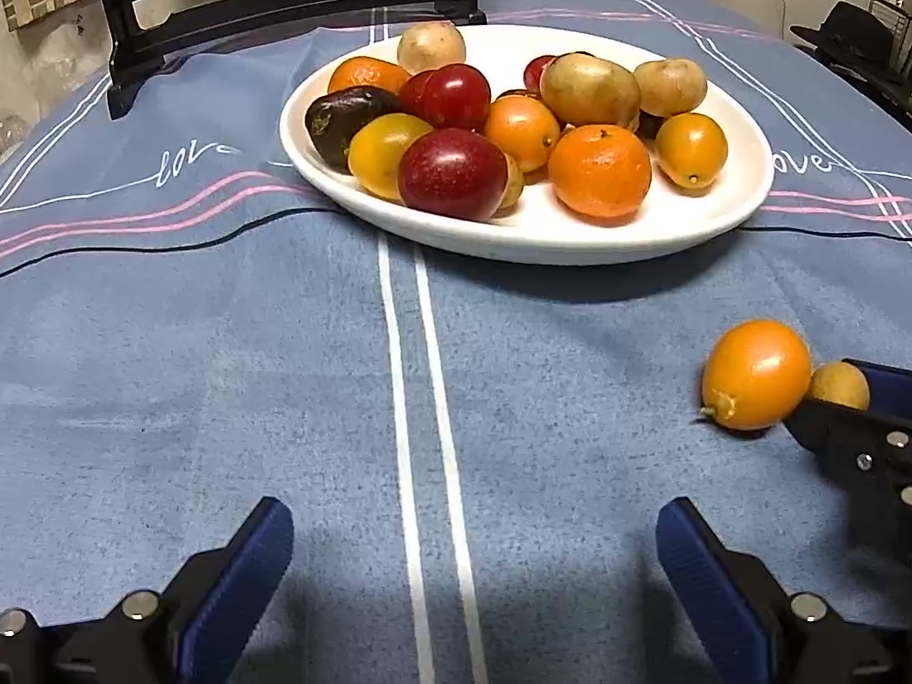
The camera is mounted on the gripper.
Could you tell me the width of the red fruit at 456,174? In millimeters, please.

38 mm.

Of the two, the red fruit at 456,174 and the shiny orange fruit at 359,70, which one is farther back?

The shiny orange fruit.

